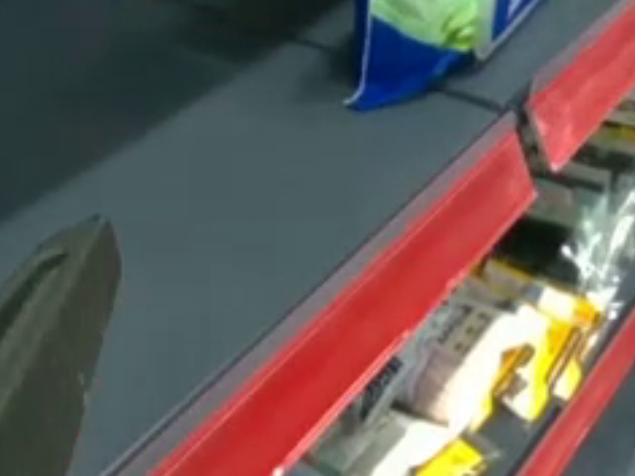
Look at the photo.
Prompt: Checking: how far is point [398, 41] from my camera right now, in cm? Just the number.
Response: 44.5

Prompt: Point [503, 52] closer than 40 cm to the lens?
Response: No.

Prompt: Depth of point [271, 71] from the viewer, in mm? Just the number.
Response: 495

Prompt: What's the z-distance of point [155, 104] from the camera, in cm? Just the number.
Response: 47.6

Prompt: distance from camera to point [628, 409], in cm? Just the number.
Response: 122.5

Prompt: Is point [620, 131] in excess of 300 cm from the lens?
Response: No.

